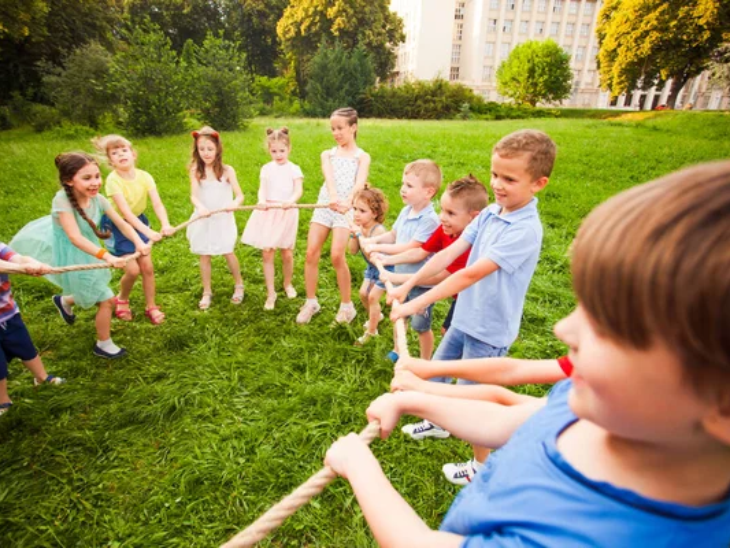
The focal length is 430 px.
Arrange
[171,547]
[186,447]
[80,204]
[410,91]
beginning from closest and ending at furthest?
1. [171,547]
2. [186,447]
3. [80,204]
4. [410,91]

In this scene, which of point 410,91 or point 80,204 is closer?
point 80,204

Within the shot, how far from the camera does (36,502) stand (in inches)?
110

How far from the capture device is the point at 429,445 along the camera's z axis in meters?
3.36

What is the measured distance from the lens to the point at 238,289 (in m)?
5.50

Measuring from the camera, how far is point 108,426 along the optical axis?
3.42 m

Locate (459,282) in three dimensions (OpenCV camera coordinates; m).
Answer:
(0.56, 0.05, 2.56)

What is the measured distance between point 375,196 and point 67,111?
21404 millimetres

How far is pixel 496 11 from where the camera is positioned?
6477cm

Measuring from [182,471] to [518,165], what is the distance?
3036 mm

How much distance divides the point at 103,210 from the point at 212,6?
50.7m

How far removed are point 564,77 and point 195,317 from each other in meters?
54.2

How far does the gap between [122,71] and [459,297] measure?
63.0 feet

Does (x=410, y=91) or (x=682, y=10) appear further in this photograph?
(x=410, y=91)

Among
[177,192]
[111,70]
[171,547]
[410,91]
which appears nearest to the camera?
[171,547]

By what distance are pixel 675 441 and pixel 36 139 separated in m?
22.1

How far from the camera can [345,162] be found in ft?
15.7

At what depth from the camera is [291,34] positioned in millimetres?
41782

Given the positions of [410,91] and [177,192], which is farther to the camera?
[410,91]

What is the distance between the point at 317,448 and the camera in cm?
330

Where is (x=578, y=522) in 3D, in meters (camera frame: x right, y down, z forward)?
(0.36, 0.42, 0.73)

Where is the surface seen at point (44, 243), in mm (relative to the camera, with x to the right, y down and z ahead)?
(-3210, -308, 4204)

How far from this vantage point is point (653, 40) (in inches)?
1267
